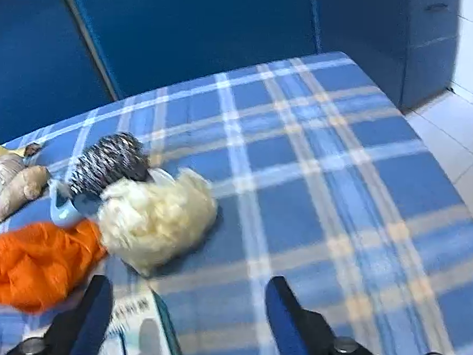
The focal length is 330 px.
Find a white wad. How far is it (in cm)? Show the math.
Position in the image: (159, 218)
Opposite edges: (104, 246), (207, 183)
Size in pixels = √((207 − 104)² + (246 − 183)²) = 121 px
Actual size ≈ 6.9 cm
Depth = focal length × actual size / size in pixels = 330 × 6.9 / 121 = 18.8 cm
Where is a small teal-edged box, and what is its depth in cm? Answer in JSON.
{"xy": [140, 346], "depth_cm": 14.4}
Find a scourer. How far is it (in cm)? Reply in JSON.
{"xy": [111, 162], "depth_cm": 23.3}
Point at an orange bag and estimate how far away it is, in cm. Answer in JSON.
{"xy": [36, 261], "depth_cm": 17.5}
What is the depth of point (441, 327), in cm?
11.9
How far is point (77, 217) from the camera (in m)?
0.22
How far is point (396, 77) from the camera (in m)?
0.82
